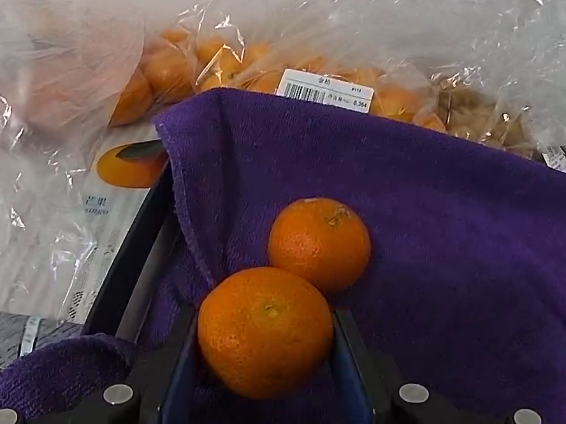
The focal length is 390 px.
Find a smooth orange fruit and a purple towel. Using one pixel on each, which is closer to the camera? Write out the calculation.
Smooth orange fruit: at (262, 325), depth ≈ 9.9 cm
Purple towel: at (488, 288), depth ≈ 16.8 cm
Compare the depths: 9.9 < 16.8
Closer: smooth orange fruit
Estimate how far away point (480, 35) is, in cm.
24.4
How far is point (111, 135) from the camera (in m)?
0.228
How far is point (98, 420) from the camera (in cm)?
6.6
